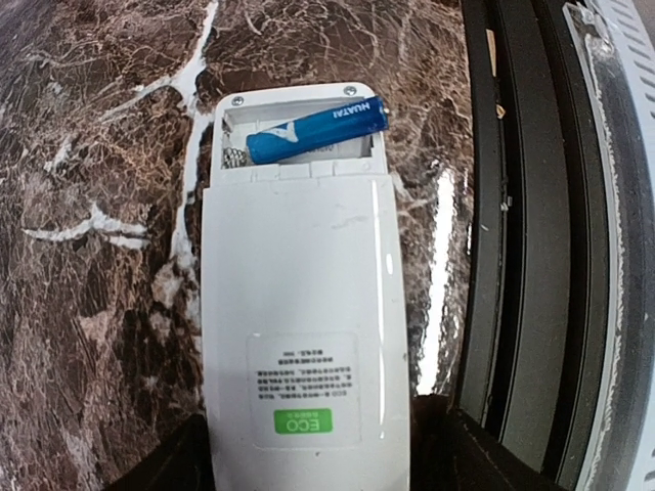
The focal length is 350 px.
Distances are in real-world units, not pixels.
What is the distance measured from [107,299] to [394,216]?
0.333 feet

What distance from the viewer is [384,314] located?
8.6 centimetres

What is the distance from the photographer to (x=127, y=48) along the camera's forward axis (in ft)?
0.436

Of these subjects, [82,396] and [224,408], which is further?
[82,396]

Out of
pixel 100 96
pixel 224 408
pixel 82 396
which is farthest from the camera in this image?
pixel 100 96

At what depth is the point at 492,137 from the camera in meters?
0.112

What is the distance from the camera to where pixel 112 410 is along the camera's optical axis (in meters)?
0.102

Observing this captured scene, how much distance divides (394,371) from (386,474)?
29 millimetres

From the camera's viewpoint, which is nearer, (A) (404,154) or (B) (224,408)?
(B) (224,408)

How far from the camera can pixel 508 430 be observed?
93 millimetres

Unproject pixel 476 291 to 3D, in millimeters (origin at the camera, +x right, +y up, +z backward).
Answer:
(50, -14, -103)

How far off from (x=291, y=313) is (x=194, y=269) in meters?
0.041

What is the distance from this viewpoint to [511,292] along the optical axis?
0.103m

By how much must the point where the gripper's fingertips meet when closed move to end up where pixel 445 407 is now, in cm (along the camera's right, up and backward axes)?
(3.7, 0.4, -0.4)

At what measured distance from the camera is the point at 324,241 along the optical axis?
0.298 ft

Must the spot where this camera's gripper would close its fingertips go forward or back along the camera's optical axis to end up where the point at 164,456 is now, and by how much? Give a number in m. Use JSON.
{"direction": "back", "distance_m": 0.026}

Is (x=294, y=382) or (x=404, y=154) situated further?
(x=404, y=154)

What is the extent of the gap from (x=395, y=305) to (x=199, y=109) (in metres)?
0.100

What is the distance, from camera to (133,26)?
0.446ft

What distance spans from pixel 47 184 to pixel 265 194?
11.0 cm

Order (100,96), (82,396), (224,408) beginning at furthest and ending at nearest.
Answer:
(100,96)
(82,396)
(224,408)

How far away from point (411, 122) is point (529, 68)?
6.5 cm

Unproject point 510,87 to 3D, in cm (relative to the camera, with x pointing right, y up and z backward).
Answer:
(7.7, 6.4, -11.7)

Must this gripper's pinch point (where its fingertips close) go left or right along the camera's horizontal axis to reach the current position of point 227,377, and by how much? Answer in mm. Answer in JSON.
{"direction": "left", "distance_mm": 26}

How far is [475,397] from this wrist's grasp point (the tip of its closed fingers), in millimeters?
48

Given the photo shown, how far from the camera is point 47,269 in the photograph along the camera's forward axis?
0.114m

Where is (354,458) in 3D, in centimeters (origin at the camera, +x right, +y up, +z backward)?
(0.9, -5.5, -7.9)
